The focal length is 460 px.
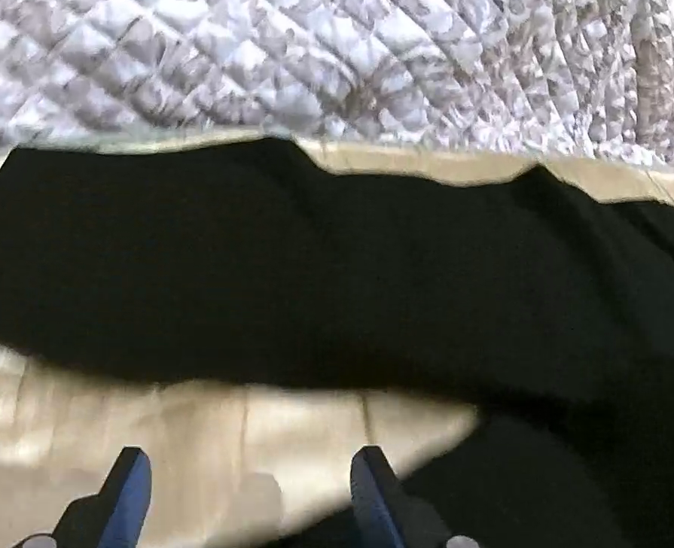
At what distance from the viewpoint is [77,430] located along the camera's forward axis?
0.514 ft

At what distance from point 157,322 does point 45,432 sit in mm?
69

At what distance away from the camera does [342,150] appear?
1.092 ft

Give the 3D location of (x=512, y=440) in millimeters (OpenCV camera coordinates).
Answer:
(75, 65, 174)

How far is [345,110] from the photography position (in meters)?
0.370

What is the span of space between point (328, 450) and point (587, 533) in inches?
4.54

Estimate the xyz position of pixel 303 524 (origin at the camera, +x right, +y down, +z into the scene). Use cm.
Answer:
(-0.9, 8.4, 14.0)

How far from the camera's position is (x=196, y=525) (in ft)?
0.443

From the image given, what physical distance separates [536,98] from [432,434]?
1.368 feet

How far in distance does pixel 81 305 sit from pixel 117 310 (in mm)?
18

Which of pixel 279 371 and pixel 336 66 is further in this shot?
pixel 336 66

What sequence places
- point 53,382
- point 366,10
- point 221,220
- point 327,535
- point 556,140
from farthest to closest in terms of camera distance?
1. point 556,140
2. point 366,10
3. point 221,220
4. point 53,382
5. point 327,535

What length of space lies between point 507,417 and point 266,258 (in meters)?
0.135

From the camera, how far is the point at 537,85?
437 mm

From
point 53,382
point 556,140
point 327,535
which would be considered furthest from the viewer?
point 556,140

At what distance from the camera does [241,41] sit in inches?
12.38

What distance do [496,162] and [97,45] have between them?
1.064 ft

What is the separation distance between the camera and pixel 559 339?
8.81 inches

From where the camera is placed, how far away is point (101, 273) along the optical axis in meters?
0.202

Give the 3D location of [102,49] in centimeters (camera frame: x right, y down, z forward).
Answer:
(-15.9, -17.1, 27.8)

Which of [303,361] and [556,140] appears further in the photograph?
[556,140]

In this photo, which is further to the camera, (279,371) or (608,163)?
(608,163)

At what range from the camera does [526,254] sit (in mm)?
266
